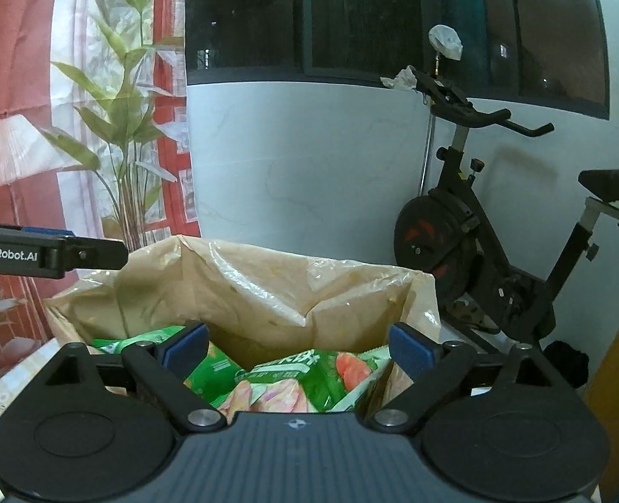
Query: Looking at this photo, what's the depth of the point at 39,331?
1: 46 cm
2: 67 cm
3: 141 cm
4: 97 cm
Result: 1
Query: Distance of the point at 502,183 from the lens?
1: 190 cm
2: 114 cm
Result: 2
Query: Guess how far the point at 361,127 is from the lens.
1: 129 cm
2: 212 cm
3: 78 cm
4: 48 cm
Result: 1
